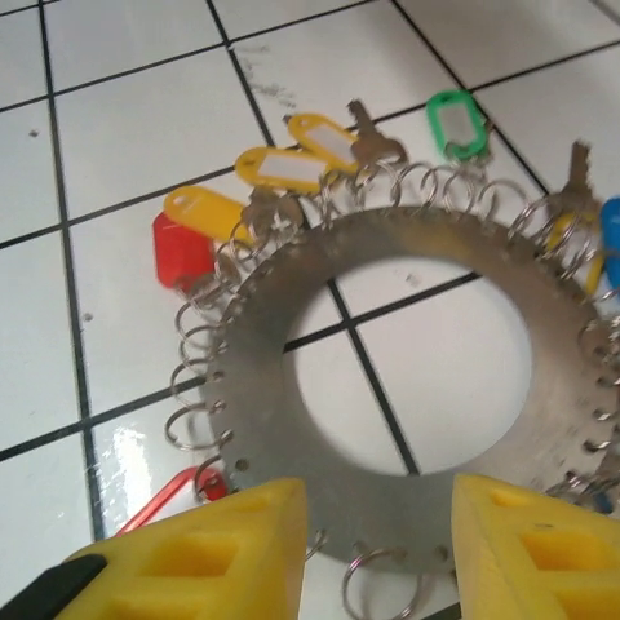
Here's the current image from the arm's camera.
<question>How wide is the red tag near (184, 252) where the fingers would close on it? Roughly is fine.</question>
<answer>~23 mm.</answer>
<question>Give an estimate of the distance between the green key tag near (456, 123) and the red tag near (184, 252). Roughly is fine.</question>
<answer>~136 mm.</answer>
